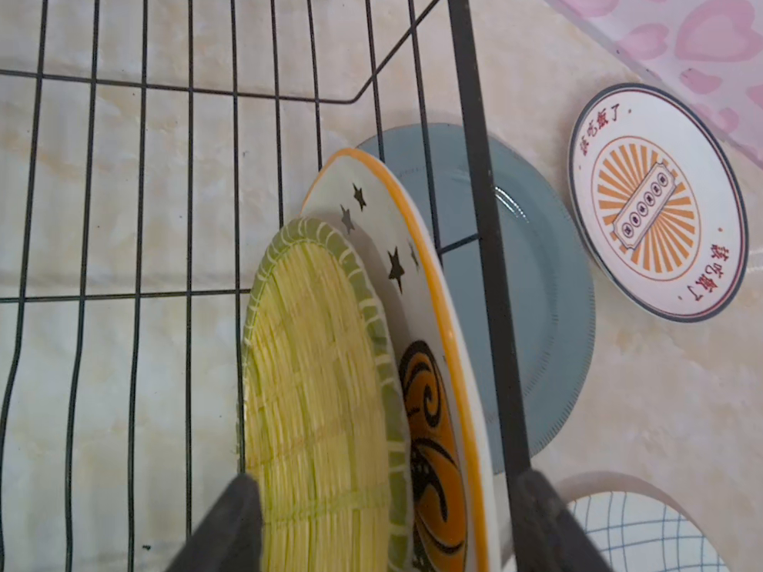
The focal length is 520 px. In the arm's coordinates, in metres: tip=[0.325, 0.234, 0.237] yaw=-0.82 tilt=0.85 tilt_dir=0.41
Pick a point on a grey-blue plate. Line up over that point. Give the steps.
Grey-blue plate: pixel (550, 276)
Going straight down, the gripper lands at: (237, 431)
Gap right in the picture ≈ 0.221 m
Gap up in the picture ≈ 0.095 m
Picture right, in the arm's axes = (cos(yaw), sin(yaw)) = (cos(-0.82), sin(-0.82)) = (0.682, -0.731)
Picture up, in the arm's axes = (-sin(yaw), cos(yaw)) = (0.731, 0.682)
Move = gap right × picture right + gap up × picture up = 0.221 × (0.682, -0.731) + 0.095 × (0.731, 0.682) = (0.220, -0.097) m
New position = tip + move = (0.325, 0.234) + (0.220, -0.097) = (0.545, 0.137) m
Length of the move = √(0.220² + (-0.097)²) = 0.240 m
Already lined up (within 0.02 m)? 0.240 ≥ 0.02, so no
